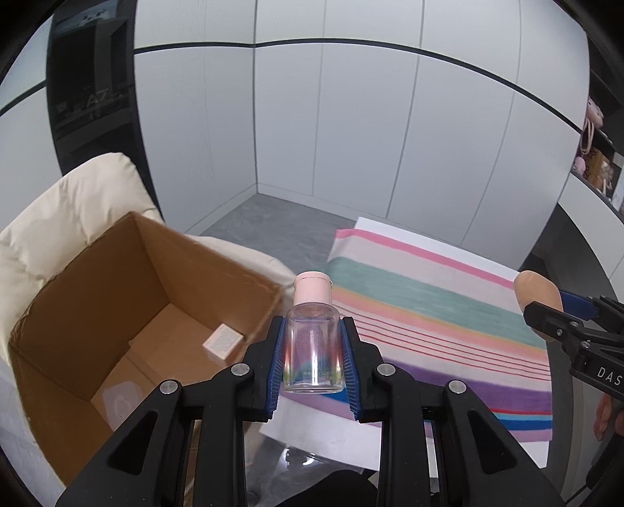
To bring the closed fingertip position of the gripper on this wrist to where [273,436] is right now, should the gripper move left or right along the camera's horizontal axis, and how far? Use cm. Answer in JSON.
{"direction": "left", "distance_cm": 4.6}

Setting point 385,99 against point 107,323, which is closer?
point 107,323

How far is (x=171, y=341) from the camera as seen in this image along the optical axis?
36.1 cm

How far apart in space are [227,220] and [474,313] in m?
1.321

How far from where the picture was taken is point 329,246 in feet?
4.075

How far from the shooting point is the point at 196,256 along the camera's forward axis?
10.33 inches

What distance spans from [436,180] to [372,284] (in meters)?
0.898

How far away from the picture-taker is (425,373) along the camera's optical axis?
31.7cm

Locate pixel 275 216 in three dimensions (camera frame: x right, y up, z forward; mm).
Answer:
(-205, 281, 1411)

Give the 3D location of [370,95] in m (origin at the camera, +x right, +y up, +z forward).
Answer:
(0.288, 0.797, 0.909)

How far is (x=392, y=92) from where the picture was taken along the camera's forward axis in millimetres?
856

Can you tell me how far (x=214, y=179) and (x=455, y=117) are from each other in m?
1.276

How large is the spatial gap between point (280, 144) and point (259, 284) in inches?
51.27

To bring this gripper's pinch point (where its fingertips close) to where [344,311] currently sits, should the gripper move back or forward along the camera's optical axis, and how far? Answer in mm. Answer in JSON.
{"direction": "forward", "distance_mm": 269}

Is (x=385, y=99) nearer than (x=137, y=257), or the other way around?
(x=137, y=257)

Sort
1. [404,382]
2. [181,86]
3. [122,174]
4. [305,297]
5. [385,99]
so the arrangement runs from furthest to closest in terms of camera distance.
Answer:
[385,99] → [181,86] → [122,174] → [305,297] → [404,382]

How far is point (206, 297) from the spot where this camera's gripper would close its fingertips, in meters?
0.244

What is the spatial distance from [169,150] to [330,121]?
0.808 metres

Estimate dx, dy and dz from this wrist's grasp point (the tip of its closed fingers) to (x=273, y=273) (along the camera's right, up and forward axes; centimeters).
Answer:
(-5.8, 1.8, 24.4)

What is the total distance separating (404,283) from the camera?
45.3 cm

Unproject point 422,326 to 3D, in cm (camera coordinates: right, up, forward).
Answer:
(20.0, -11.3, 38.1)

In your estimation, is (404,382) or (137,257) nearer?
(404,382)

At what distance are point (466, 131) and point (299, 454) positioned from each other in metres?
1.269

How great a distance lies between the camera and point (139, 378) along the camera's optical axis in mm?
298

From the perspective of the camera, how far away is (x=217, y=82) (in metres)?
0.875

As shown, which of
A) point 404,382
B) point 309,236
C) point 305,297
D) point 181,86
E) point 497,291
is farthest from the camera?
point 309,236

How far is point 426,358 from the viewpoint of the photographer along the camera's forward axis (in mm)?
335
